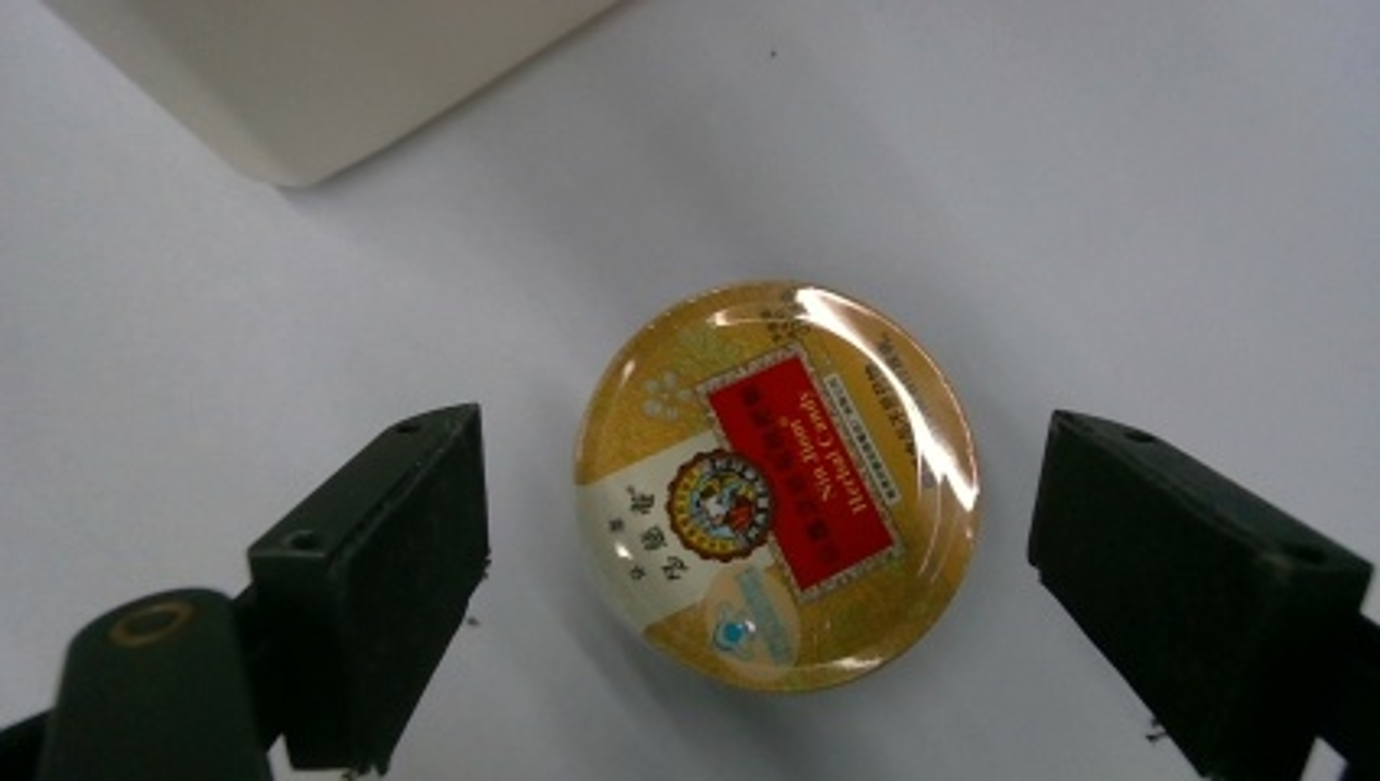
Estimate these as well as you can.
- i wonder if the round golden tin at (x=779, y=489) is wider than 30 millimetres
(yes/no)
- Yes.
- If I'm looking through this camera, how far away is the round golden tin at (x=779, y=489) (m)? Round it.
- 0.12 metres.
